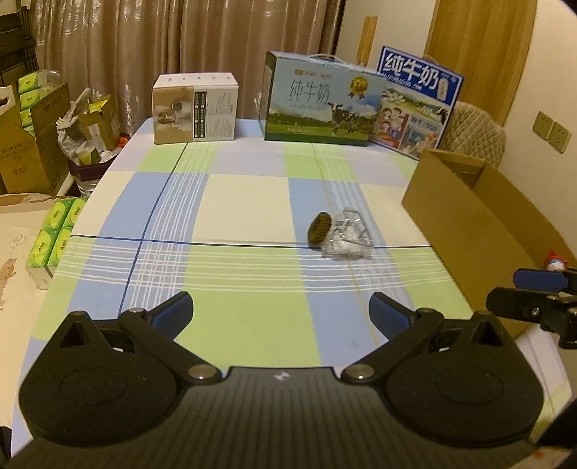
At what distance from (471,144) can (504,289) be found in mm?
856

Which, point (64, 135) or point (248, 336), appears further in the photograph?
point (64, 135)

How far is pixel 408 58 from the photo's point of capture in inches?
20.35

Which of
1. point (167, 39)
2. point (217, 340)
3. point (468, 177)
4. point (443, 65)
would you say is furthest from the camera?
point (167, 39)

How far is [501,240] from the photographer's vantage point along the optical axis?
10.49 inches

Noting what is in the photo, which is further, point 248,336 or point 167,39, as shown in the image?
point 167,39

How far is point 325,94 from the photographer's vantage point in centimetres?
54.1

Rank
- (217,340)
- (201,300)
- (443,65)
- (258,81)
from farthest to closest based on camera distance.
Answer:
(258,81) → (443,65) → (201,300) → (217,340)

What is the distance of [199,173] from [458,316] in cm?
48.6

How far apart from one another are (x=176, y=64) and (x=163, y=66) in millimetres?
76

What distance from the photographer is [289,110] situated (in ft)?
1.818

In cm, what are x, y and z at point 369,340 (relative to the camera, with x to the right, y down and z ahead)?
(9.8, 12.5, 27.8)

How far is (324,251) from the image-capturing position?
369 mm

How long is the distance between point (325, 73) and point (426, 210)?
0.352m

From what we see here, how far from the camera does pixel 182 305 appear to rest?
4.86 inches

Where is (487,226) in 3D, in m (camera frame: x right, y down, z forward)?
(0.279, -0.005, 0.290)

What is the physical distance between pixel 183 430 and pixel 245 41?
156.2 centimetres

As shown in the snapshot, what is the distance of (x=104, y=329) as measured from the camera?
0.078 m

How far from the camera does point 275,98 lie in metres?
0.529

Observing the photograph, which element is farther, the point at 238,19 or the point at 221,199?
the point at 238,19

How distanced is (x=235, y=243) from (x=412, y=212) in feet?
1.056

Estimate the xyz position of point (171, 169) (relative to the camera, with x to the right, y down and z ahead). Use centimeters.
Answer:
(-20.6, -11.2, 46.2)

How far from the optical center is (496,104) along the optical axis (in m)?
0.685
